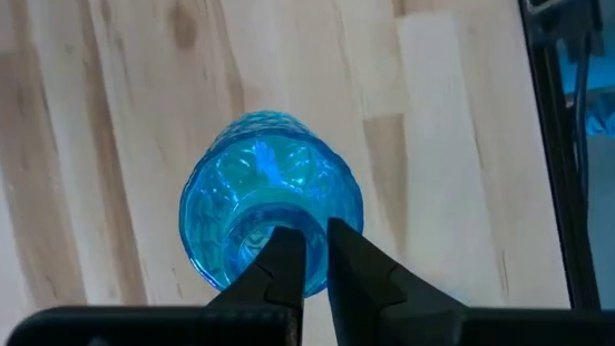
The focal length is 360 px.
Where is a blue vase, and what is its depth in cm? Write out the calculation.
Location: (272, 180)
Edge pixels: (218, 289), (318, 139)
Apparent size = sqrt((318 - 218)**2 + (289 - 139)**2) = 180 px
Physical size ~ 6.0 cm
Depth = focal length * physical size / apparent size = 360 * 6.0 / 180 = 12.0 cm
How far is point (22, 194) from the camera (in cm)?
26.5
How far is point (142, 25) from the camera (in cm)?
26.5
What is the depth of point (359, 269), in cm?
7.3
